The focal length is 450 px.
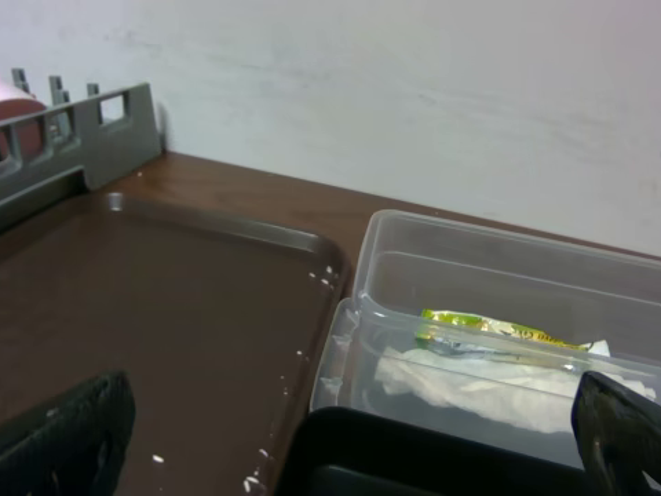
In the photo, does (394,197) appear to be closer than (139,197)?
No

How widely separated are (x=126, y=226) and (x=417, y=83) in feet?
1.219

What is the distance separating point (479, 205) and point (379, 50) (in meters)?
0.237

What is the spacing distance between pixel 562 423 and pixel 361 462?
0.143m

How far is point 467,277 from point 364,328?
6.05 inches

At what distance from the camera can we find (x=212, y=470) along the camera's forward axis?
250mm

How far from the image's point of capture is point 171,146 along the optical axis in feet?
2.142

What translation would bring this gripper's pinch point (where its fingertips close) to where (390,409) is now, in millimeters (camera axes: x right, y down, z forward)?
(35, 69, 188)

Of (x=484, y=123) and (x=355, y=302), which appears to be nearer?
(x=355, y=302)

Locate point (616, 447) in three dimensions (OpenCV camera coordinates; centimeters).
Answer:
(5.2, 3.6, 7.9)

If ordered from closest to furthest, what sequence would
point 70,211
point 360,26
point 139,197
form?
1. point 70,211
2. point 139,197
3. point 360,26

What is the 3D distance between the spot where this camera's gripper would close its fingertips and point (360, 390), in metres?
0.201

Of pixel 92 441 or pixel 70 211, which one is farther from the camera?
pixel 70 211

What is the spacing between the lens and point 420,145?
0.574m

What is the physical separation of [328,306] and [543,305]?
177 millimetres

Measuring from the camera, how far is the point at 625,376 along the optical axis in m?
0.314

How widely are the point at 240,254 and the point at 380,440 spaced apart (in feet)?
0.809

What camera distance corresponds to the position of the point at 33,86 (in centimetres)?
65.5

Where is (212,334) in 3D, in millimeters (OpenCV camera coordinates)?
(-88, 65, 340)

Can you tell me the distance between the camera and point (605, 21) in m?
0.471

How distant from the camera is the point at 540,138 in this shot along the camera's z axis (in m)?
0.537

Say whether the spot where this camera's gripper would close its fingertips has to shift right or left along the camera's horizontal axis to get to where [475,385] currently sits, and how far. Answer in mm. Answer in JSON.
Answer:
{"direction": "right", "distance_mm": 95}

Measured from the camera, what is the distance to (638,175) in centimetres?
53.0

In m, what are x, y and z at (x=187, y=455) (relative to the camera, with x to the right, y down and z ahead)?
(-0.081, 0.118, 0.256)

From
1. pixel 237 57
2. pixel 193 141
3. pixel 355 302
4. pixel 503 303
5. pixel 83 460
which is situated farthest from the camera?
pixel 193 141

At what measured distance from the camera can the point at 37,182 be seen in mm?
437

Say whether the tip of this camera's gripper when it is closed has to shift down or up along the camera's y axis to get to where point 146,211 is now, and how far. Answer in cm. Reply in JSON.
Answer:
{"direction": "up", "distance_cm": 7.4}
